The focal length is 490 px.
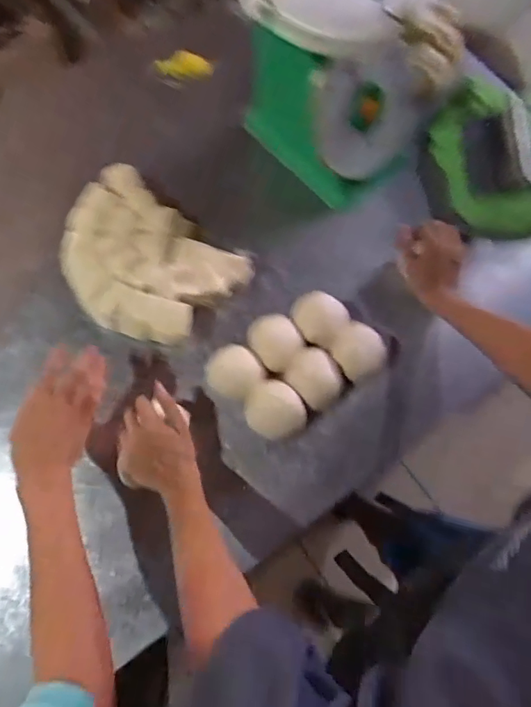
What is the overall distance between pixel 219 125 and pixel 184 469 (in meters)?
0.585

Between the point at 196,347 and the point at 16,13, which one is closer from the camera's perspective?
the point at 196,347

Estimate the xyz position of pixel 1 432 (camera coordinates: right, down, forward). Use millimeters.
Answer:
(-370, 110, 684)

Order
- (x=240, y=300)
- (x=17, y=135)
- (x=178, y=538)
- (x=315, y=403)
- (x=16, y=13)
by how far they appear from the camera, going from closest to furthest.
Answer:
(x=178, y=538)
(x=315, y=403)
(x=240, y=300)
(x=17, y=135)
(x=16, y=13)

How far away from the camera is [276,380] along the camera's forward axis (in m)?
0.674

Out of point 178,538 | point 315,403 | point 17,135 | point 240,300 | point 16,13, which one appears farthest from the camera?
point 16,13

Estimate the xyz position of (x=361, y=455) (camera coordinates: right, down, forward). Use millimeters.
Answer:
(143, 153, 733)

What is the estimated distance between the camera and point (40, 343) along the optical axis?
2.338 ft

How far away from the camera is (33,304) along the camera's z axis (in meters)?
0.731

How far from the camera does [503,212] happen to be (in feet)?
2.518

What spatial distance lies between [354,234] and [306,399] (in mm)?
316

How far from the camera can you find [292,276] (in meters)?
0.775

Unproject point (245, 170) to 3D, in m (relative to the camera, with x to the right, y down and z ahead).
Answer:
(-0.036, -0.329, 0.879)

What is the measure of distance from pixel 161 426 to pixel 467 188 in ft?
1.911

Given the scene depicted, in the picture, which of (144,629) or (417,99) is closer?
(144,629)

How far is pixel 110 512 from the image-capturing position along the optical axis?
2.137 feet

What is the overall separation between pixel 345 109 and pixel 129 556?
702 millimetres

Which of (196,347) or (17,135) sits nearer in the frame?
(196,347)

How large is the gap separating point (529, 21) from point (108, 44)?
1.337 meters

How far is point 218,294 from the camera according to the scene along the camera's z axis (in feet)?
2.331

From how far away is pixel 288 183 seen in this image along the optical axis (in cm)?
89.3

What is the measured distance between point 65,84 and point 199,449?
668 mm

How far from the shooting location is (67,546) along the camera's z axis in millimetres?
505
